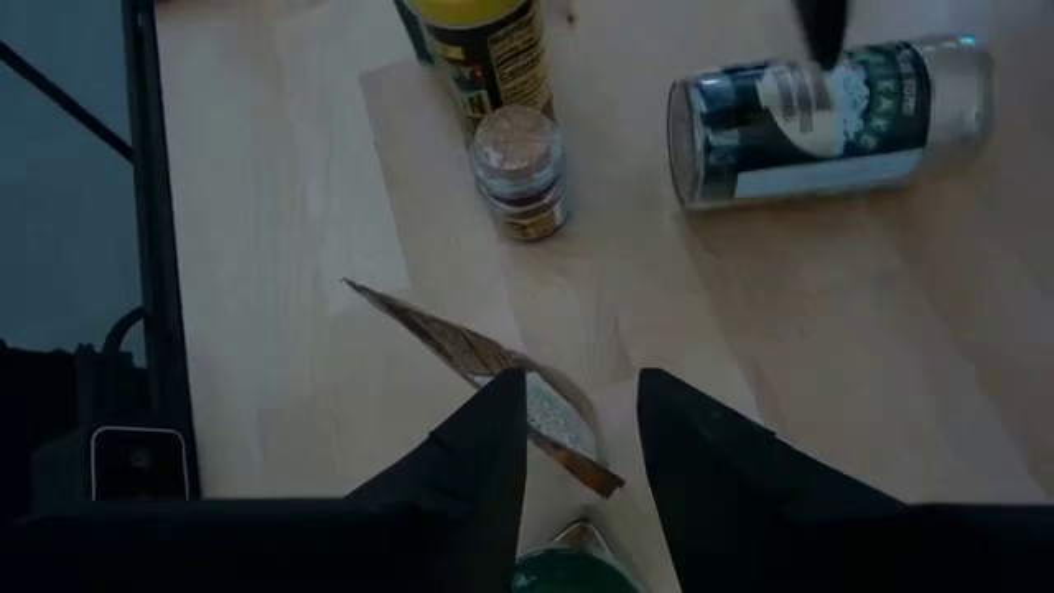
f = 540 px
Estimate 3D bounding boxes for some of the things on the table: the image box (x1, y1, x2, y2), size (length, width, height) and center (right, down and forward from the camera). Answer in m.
small cork-topped glass jar: [469, 105, 570, 240]; [0.037, 0.036, 0.060]; [0.000, -0.048, 0.237] m

